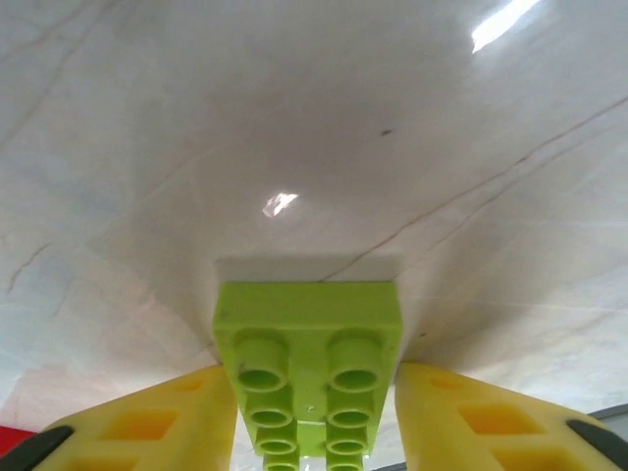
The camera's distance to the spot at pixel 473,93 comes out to 5 cm.
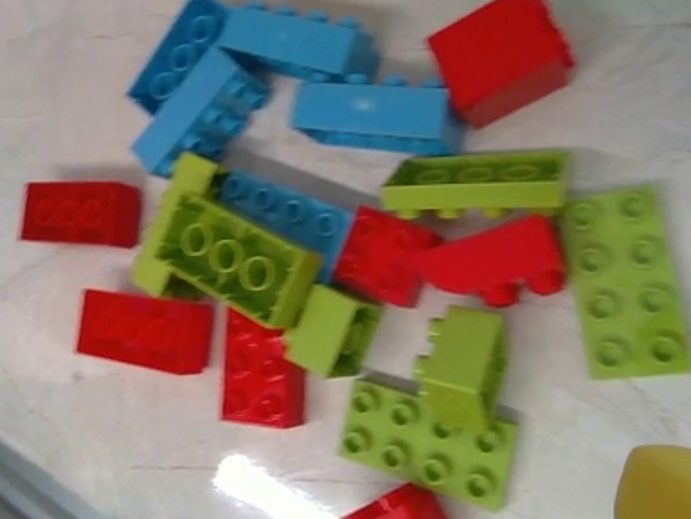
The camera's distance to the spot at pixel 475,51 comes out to 26 cm.
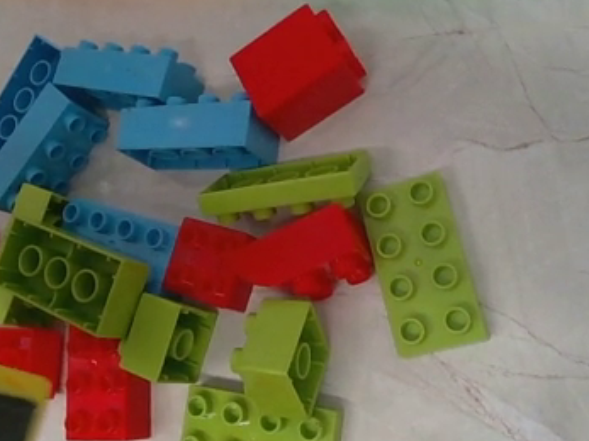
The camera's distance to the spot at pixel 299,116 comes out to 27 cm.
